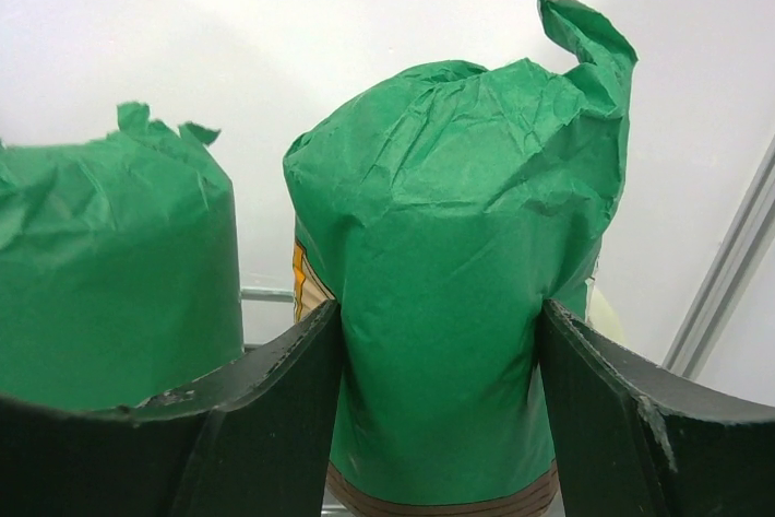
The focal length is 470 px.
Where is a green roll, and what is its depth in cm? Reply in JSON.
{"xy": [454, 177], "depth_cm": 10.9}
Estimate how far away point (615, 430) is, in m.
0.082
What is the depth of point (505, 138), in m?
0.114
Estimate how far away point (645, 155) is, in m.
0.474
